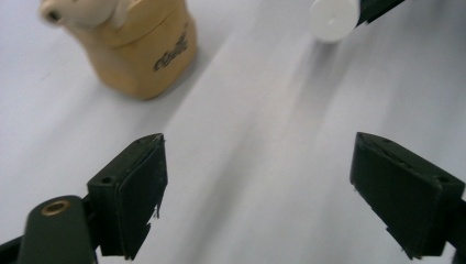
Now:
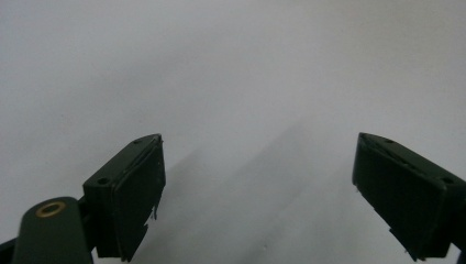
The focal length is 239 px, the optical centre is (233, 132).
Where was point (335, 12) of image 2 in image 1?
[177, 162]
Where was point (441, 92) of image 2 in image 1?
[291, 226]
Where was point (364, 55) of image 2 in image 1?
[211, 210]
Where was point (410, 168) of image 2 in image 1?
on the gripper
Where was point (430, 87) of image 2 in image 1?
[280, 223]
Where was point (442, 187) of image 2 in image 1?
on the gripper
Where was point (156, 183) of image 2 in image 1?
on the gripper
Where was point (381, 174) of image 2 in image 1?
on the gripper
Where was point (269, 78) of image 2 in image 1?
out of view
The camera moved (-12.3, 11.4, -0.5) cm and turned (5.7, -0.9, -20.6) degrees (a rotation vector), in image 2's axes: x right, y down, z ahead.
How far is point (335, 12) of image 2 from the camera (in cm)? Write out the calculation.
In image 1: (177, 162)
Lens distortion: small
With the camera's turn undone = (177, 162) rotated by (-5.7, 0.9, 20.6) degrees = (169, 165)
Shift in x = 169 − 335 = -166 px
Pixels from centre = 169 − 233 = -64 px
Depth = (focal length × move right − pixels from centre × move ahead) ÷ shift = (239 × (-12.3) − (-64) × (-0.5)) ÷ (-166) = (-2939.7 − 32) ÷ (-166) = -2971.7 ÷ (-166) = 17.9 cm
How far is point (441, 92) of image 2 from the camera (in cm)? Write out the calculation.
In image 1: (291, 226)
Lens distortion: small
With the camera's turn undone = (291, 226) rotated by (-5.7, 0.9, 20.6) degrees = (255, 271)
Shift in x = 255 − 441 = -186 px
Pixels from centre = 255 − 233 = 22 px
Depth = (focal length × move right − pixels from centre × move ahead) ÷ shift = (239 × (-12.3) − 22 × (-0.5)) ÷ (-186) = (-2939.7 − (-11)) ÷ (-186) = -2928.7 ÷ (-186) = 15.7 cm
